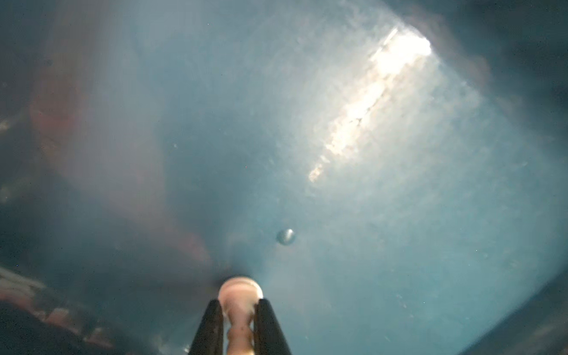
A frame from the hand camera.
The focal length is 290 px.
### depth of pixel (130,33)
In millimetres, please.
About 64 millimetres

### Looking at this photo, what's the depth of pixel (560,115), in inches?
About 3.5 inches

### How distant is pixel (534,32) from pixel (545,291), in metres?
About 0.099 metres

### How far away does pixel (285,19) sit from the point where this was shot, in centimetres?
About 6.9 centimetres

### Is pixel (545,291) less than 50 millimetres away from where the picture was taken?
No

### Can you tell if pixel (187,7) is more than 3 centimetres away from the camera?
Yes

